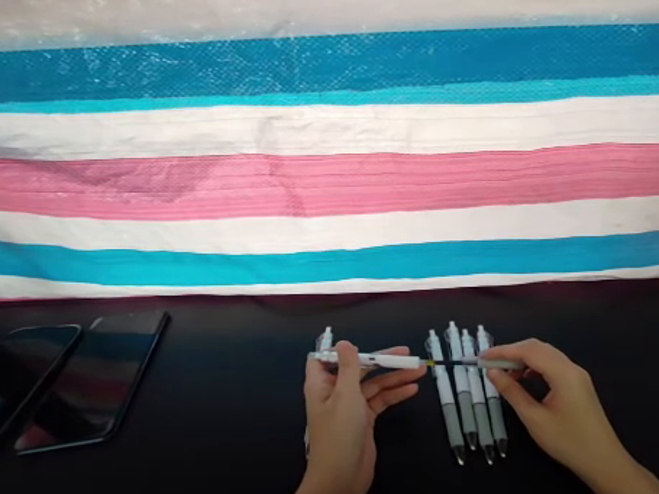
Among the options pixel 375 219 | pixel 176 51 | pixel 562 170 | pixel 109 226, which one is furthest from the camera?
pixel 109 226

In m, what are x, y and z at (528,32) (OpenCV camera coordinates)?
(0.125, -0.180, 0.247)

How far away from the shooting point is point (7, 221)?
501 millimetres

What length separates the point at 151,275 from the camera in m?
0.543

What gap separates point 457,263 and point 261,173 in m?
0.227

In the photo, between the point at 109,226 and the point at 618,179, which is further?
the point at 109,226

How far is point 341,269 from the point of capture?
487mm

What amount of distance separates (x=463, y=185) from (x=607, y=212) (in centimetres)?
14.2

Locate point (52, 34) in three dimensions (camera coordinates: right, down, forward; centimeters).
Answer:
(-18.4, -18.6, 31.1)

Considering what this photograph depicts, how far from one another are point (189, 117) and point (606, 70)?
321 mm

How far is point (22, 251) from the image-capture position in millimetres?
565

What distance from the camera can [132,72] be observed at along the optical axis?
0.319 metres

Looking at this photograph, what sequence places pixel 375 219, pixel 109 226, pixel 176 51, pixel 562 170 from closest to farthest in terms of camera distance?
pixel 176 51
pixel 562 170
pixel 375 219
pixel 109 226

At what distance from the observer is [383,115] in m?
0.325

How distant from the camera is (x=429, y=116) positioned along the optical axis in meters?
0.317

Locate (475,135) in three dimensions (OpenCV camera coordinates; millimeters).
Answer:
(109, -110, 323)

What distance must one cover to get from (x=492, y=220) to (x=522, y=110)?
0.137 m

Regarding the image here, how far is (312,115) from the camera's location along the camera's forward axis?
34.2cm

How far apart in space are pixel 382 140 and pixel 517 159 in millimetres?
112

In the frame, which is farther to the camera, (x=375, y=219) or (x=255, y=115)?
(x=375, y=219)

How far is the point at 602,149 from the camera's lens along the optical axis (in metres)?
0.327

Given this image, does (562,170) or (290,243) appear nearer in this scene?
(562,170)

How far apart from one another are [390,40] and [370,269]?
0.987ft
